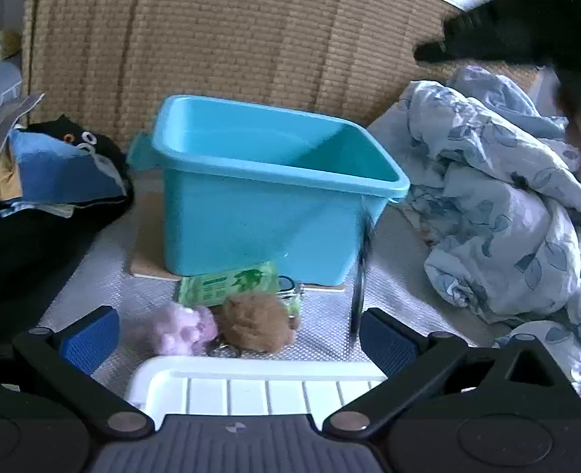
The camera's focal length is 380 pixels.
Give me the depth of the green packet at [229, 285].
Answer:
37.7 cm.
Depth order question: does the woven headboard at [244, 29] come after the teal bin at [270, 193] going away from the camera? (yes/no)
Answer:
Yes.
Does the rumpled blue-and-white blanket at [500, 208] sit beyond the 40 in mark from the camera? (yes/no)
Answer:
No.
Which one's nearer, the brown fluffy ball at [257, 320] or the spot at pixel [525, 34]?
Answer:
The spot at pixel [525, 34].
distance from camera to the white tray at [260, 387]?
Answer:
30.0 cm.
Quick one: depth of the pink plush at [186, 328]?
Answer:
29.3 cm.
